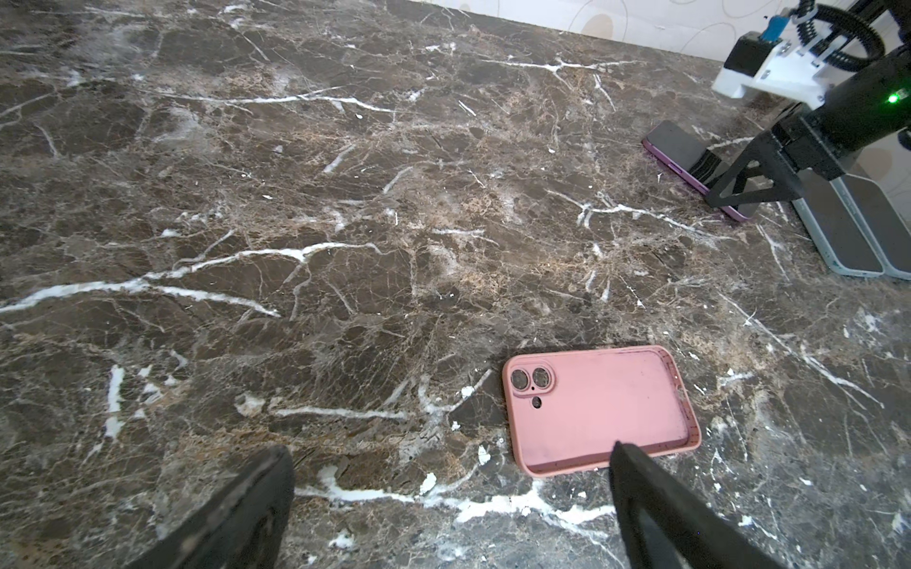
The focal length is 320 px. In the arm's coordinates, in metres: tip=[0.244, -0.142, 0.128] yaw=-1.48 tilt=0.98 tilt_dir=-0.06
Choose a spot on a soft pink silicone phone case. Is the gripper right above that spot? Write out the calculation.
Soft pink silicone phone case: pixel (615, 394)
Where the gripper would land: (406, 469)
Error right in the picture ≈ 0.158 m
Error up in the picture ≈ 0.046 m
Picture right, in the arm's axes = (cos(yaw), sin(yaw)) = (cos(-1.48), sin(-1.48)) = (0.091, -0.996)
Picture up, in the arm's axes = (-sin(yaw), cos(yaw)) = (0.996, 0.091)
Move = error right × picture right + error up × picture up = 0.158 × (0.091, -0.996) + 0.046 × (0.996, 0.091) = (0.060, -0.153) m
Goal = tip + move = (0.244, -0.142) + (0.060, -0.153) = (0.304, -0.295) m
Distance to move = √(0.060² + (-0.153)²) = 0.164 m
Lined up (within 0.02 m)? 0.164 ≥ 0.02, so no
